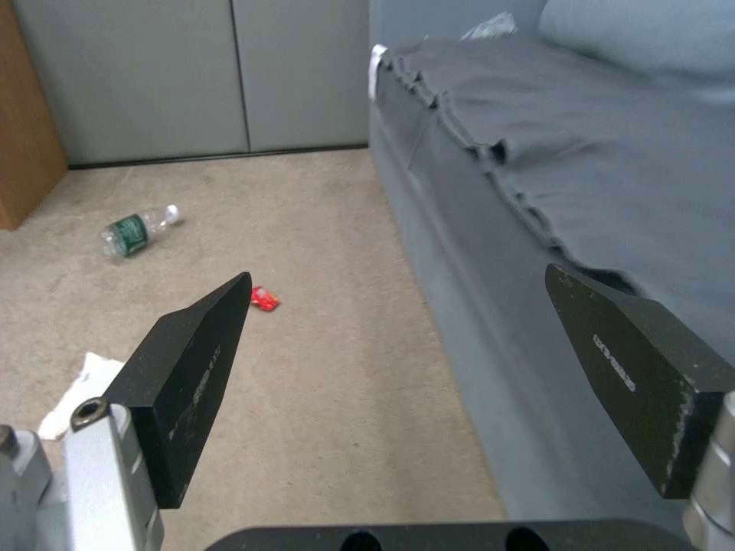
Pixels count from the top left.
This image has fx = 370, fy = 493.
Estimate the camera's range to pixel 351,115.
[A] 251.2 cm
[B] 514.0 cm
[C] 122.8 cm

C

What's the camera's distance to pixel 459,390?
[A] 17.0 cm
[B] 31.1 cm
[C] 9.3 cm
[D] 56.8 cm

D

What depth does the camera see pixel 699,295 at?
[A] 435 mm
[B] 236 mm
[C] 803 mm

B

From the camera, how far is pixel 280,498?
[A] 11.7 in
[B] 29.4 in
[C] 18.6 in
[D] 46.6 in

C

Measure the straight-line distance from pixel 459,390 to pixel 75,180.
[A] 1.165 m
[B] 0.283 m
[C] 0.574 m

A

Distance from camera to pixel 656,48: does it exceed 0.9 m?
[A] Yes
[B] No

B

